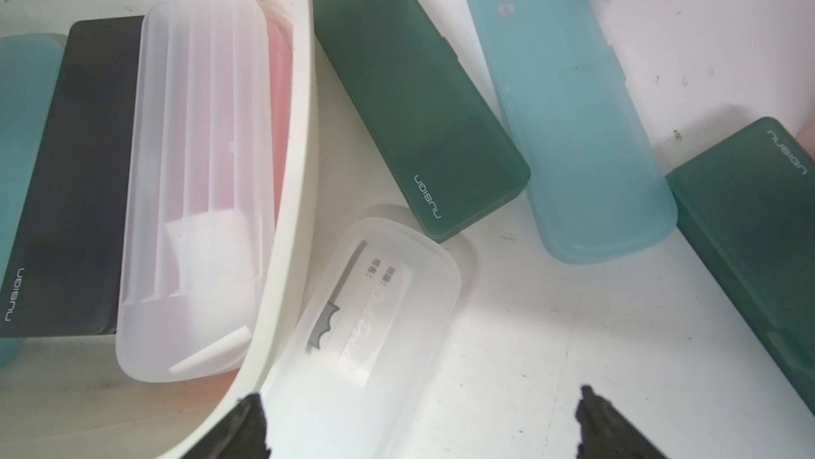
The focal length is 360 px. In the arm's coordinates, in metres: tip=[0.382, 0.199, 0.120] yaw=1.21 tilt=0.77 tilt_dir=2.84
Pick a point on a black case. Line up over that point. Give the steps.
Black case: at (64, 179)
Spot straight below the gripper: (427, 371)
Gap right in the image ~ -0.215 m
Gap up in the image ~ 0.099 m
Image right, in the arm's axes = (cos(yaw), sin(yaw)) = (cos(1.21), sin(1.21)) = (0.353, 0.936)
Image up, in the arm's axes = (-sin(yaw), cos(yaw)) = (-0.936, 0.353)
Move = gap right * image right + gap up * image up = -0.215 * (0.353, 0.936) + 0.099 * (-0.936, 0.353) = (-0.169, -0.166) m
Goal = tip + move = (0.382, 0.199) + (-0.169, -0.166) = (0.213, 0.033) m
Length of the move = sqrt((-0.169)**2 + (-0.166)**2) = 0.237 m
Already lined up (within 0.02 m)? 0.237 >= 0.02, so no
